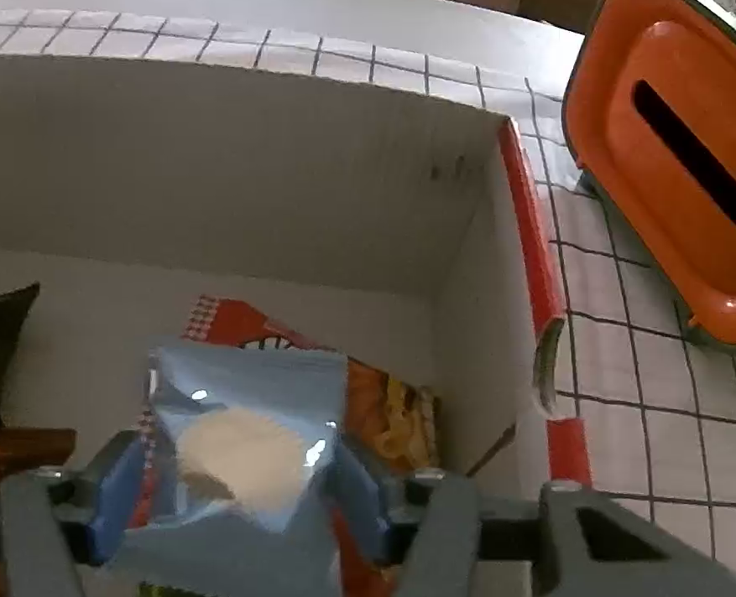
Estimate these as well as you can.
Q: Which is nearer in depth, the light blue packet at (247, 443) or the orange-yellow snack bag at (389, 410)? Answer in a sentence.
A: Depth-wise, of the light blue packet at (247, 443) and the orange-yellow snack bag at (389, 410), the nearer is the light blue packet.
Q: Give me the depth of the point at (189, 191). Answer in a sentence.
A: Seen from the camera, the point at (189, 191) lies at a depth of 245 millimeters.
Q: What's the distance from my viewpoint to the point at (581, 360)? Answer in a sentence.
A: The camera is separated from the point at (581, 360) by 299 millimeters.
